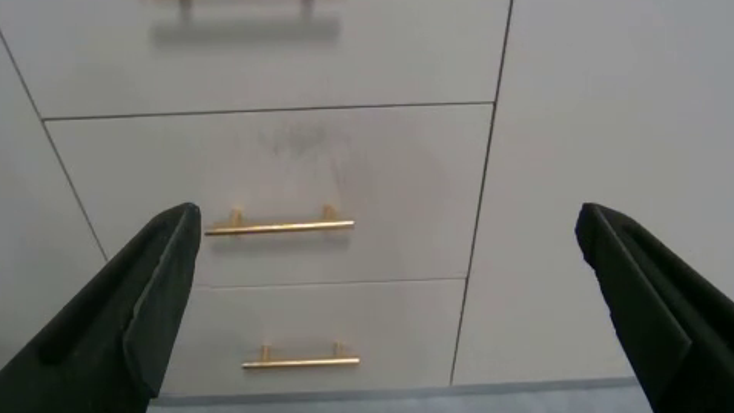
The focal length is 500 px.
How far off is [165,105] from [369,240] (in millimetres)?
227

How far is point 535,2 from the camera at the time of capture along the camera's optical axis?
35.3 cm

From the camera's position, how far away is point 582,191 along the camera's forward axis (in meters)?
0.471

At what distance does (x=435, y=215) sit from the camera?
48.3cm

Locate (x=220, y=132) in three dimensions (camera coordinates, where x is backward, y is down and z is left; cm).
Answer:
(-41.3, -6.1, 12.2)

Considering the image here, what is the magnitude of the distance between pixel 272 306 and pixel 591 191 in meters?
0.360

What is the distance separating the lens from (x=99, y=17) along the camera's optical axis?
0.348 metres

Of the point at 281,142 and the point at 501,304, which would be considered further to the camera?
the point at 501,304

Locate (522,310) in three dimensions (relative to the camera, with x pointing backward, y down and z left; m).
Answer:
(-0.591, 0.126, -0.186)

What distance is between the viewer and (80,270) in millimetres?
521

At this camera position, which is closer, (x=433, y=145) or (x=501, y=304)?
(x=433, y=145)

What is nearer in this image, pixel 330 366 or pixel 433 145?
pixel 433 145

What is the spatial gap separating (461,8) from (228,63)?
6.86 inches

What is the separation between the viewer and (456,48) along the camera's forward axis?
1.224 feet

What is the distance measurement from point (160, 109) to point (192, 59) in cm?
5.5

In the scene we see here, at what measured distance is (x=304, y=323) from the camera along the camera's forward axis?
1.945 ft

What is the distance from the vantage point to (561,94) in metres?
0.403

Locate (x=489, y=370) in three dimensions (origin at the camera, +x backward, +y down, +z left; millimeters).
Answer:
(-677, 228, -168)

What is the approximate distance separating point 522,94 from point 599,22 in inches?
2.82

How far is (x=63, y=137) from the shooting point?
0.410m

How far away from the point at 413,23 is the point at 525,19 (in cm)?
8.0
